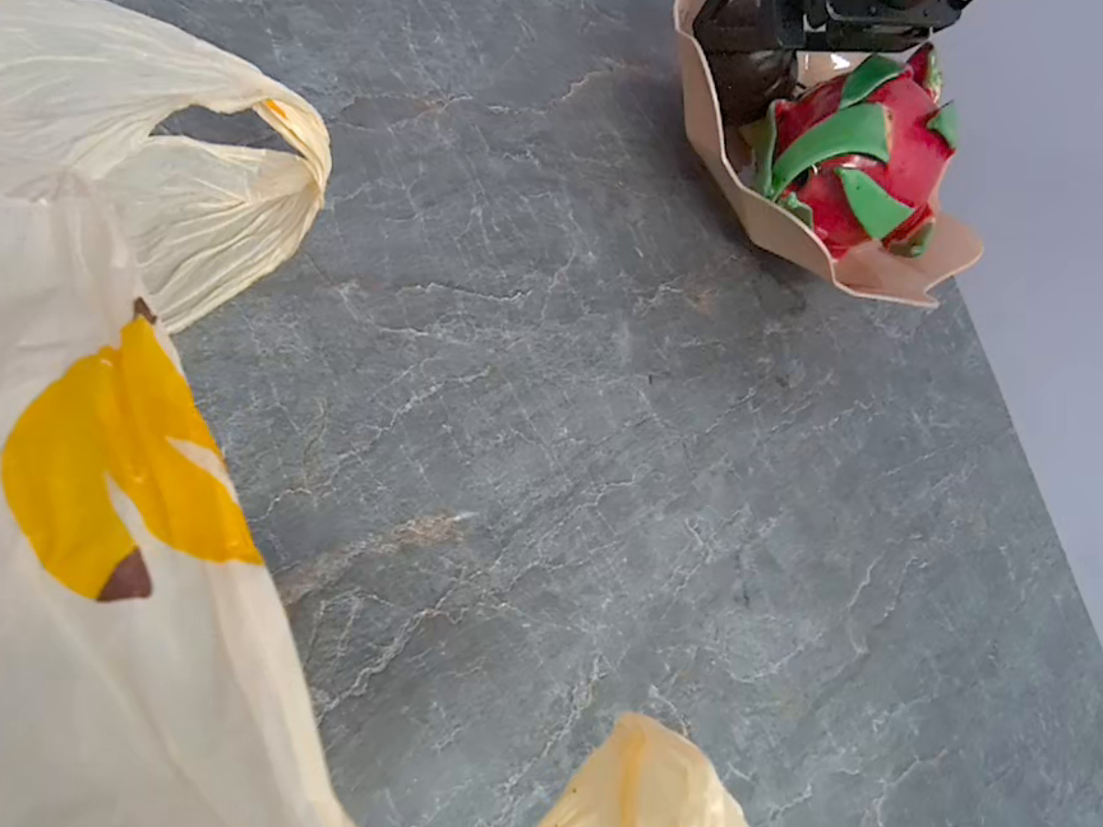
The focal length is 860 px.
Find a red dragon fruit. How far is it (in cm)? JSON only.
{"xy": [852, 146], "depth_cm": 45.5}
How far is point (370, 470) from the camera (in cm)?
34.5
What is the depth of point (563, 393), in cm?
41.2
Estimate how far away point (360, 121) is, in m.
0.399
